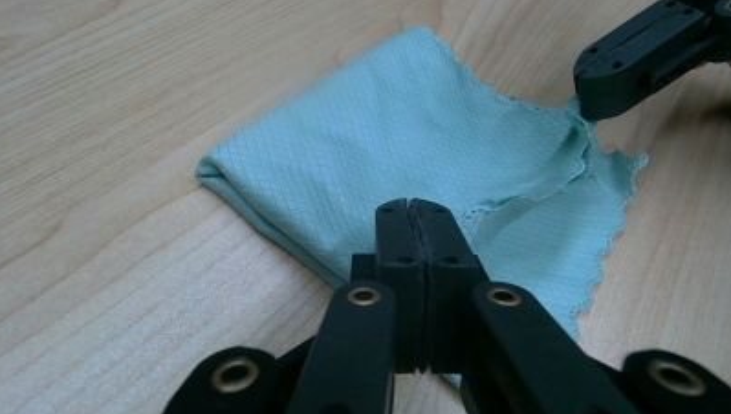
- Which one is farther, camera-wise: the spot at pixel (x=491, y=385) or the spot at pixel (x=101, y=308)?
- the spot at pixel (x=101, y=308)
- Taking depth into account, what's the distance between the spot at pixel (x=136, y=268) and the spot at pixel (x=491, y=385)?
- ~10.8 cm
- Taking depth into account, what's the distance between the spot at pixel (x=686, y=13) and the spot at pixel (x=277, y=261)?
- ~15.7 cm
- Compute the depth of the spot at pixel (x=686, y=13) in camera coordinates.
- ~13.0 cm
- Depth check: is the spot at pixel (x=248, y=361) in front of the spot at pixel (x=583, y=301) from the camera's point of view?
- yep
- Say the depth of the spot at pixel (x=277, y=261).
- ~12.9 cm
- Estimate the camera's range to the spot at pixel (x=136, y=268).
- ~12.2 cm
